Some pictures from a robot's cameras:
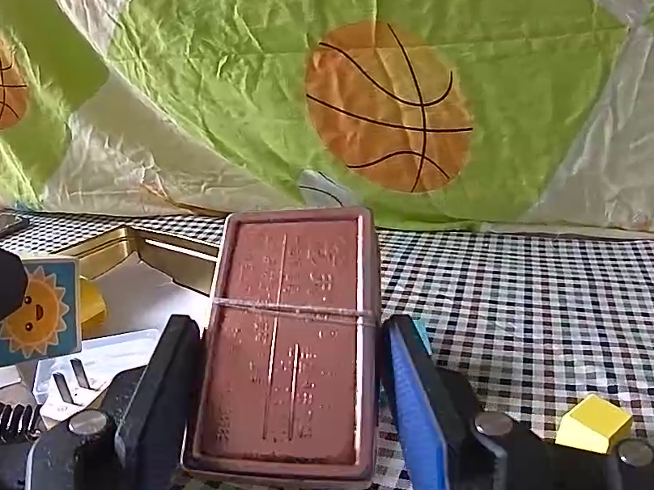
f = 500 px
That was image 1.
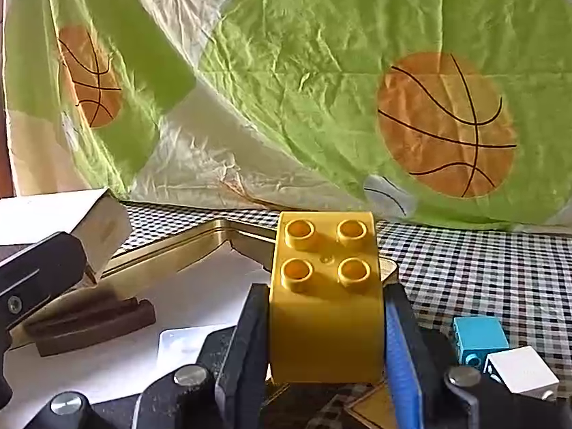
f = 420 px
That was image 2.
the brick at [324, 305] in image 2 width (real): 31 millimetres
